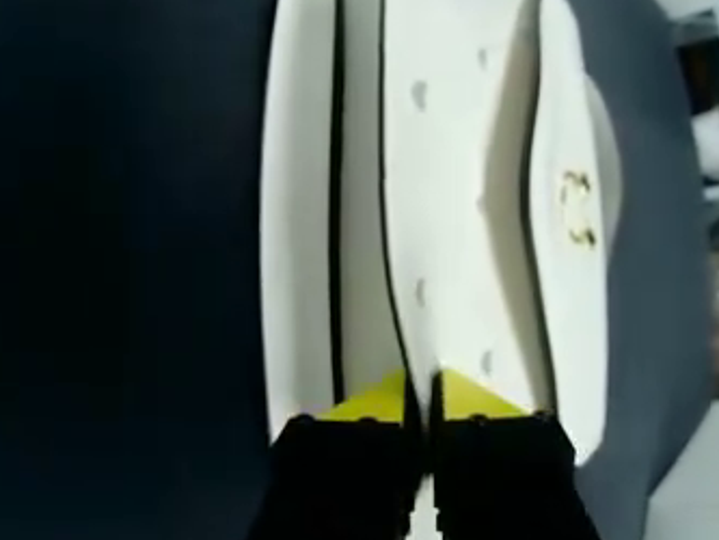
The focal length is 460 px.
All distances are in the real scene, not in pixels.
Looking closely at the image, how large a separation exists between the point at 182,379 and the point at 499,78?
0.436 feet

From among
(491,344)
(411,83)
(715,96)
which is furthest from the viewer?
(715,96)

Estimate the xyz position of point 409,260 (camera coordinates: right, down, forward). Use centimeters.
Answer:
(1.1, -0.2, 10.4)

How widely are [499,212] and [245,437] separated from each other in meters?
0.104

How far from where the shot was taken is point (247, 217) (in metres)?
0.140

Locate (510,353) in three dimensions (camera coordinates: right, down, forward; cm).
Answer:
(4.4, 2.6, 13.0)

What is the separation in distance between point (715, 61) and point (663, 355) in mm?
2860

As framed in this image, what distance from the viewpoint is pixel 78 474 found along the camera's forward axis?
10.5 cm

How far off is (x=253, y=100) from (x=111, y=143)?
0.050m

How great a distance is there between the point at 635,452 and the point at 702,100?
2.757 meters

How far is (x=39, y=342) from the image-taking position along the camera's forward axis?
0.102m

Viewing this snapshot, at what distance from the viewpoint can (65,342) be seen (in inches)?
4.19

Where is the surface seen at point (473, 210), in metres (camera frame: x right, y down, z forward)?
(0.031, -0.016, 0.122)

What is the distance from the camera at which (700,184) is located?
484 millimetres

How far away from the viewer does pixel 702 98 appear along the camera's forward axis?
6.730ft

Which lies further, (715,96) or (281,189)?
(715,96)

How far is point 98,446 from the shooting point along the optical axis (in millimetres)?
109

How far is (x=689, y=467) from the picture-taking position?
0.367 metres

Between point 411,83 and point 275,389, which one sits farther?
point 275,389

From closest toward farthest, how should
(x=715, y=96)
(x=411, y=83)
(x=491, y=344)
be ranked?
(x=411, y=83)
(x=491, y=344)
(x=715, y=96)

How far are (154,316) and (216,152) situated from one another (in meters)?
0.052

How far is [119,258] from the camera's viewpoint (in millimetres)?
116
